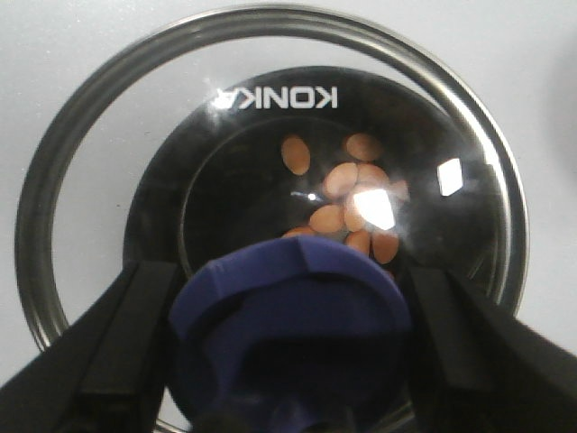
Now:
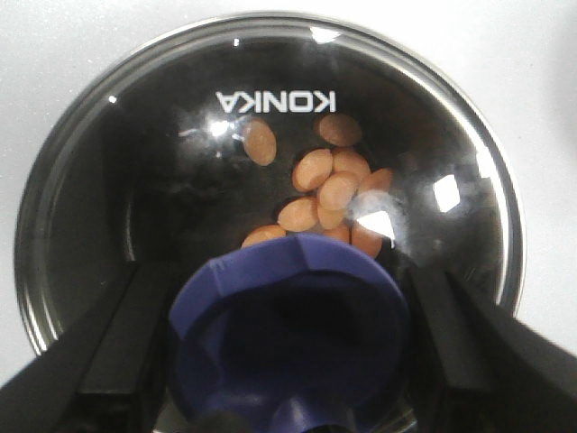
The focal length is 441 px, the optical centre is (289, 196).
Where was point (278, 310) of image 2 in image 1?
moved
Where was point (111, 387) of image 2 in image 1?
on the gripper
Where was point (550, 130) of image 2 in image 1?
[548, 152]
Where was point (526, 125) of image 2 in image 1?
[527, 147]
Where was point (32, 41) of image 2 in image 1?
hidden
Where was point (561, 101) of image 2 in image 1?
[557, 127]
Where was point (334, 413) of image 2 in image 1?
on the gripper
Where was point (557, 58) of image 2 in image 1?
[553, 90]
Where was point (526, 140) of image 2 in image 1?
[527, 160]
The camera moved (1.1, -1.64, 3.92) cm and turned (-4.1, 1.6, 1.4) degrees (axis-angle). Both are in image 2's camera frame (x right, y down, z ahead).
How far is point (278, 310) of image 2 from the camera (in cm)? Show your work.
Same point in image 1: it moved, so can't triangulate
Depth ≈ 9.2 cm
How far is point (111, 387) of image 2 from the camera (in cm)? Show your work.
Same point in image 1: it moves with the camera, so can't triangulate
Depth ≈ 7.3 cm
